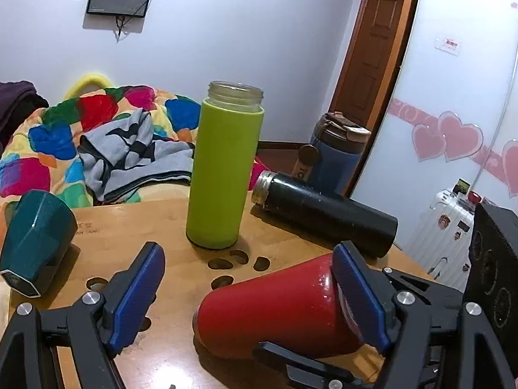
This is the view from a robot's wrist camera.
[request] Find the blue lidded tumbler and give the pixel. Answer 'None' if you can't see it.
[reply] x=336, y=153
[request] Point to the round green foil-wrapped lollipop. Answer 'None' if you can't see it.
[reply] None
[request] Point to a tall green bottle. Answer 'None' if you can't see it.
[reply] x=224, y=169
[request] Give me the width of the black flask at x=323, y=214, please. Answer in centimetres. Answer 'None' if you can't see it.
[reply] approximately 6.0 cm
